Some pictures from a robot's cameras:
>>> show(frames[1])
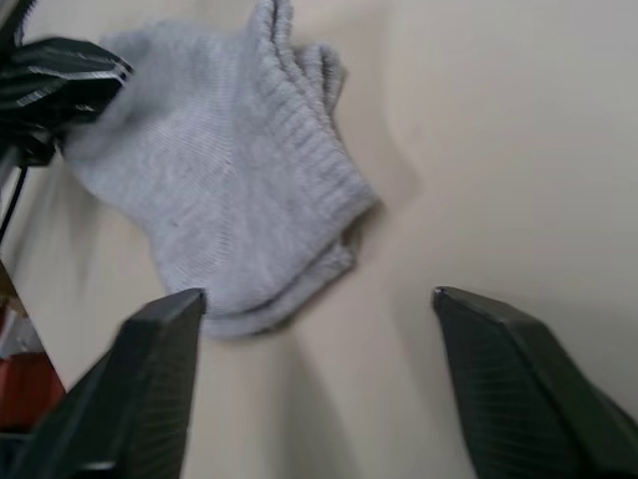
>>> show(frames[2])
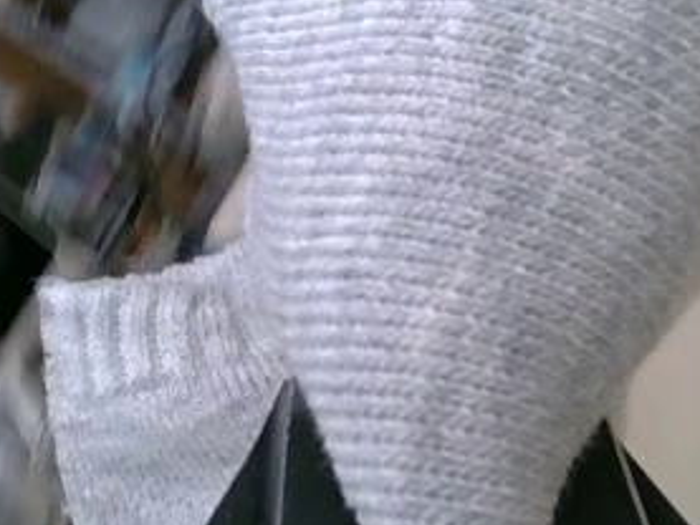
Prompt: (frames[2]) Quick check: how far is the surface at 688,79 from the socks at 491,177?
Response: Around 1.4 cm.

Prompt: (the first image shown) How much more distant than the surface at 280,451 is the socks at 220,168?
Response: The socks at 220,168 is 3.3 cm farther back.

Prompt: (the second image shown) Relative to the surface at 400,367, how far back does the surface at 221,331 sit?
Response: Approximately 5.5 cm.

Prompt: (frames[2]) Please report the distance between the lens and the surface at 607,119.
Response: I'd estimate 6.2 cm.

